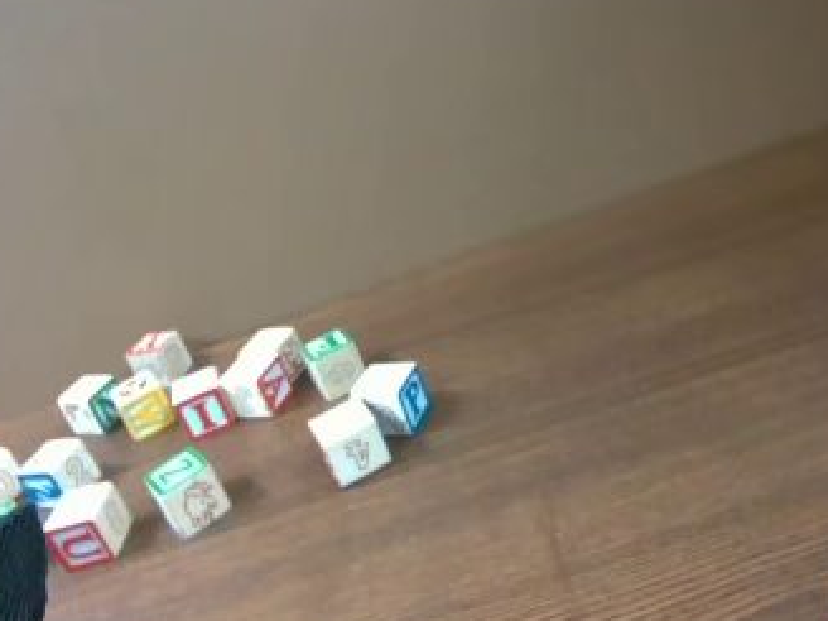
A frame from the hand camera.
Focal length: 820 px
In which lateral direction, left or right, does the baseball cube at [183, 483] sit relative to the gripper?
Left.
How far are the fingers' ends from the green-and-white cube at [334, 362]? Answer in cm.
Approx. 41.5 cm.
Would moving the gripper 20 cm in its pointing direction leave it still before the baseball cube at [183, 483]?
Yes.
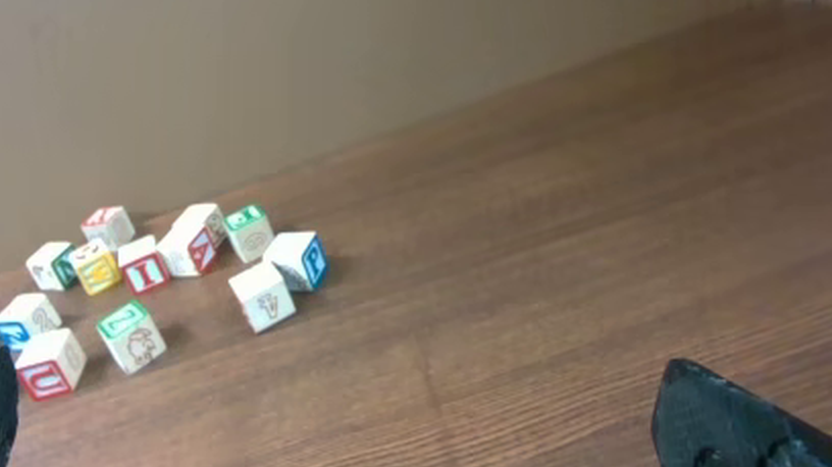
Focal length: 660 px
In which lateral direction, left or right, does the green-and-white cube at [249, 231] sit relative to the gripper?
Left.
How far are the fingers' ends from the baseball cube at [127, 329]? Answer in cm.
Approx. 37.0 cm.
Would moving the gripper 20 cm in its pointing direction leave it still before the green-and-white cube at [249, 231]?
Yes.
